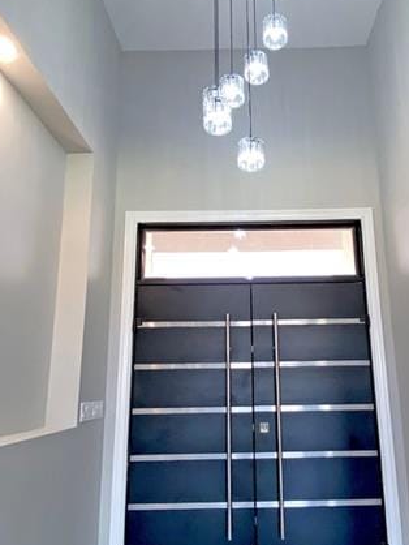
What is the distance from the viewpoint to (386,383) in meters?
2.89

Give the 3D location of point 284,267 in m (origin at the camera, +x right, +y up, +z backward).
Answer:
(0.58, 0.03, -3.27)

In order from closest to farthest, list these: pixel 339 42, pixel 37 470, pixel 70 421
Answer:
pixel 37 470
pixel 70 421
pixel 339 42

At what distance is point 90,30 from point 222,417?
2560 millimetres

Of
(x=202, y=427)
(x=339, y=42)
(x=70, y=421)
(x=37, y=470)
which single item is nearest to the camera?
(x=37, y=470)

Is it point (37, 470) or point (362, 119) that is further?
point (362, 119)

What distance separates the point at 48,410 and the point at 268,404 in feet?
4.41

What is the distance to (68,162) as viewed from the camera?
2890 millimetres

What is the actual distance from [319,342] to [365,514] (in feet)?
3.66

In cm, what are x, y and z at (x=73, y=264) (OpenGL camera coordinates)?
(-73, 4, -272)

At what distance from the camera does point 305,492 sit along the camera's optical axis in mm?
2820

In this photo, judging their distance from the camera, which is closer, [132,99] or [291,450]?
[291,450]

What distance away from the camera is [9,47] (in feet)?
6.63

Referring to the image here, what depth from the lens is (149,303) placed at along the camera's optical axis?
327 centimetres

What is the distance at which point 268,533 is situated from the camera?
9.14 ft

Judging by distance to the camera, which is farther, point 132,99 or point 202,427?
point 132,99

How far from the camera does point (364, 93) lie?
3.49 m

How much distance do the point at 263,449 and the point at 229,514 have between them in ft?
1.46

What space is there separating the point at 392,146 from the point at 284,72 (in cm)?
113

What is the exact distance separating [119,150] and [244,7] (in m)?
1.32

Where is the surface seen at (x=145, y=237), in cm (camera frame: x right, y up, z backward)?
(-42, 24, -344)

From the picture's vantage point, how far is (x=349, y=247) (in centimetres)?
329

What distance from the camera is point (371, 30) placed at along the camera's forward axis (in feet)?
11.2
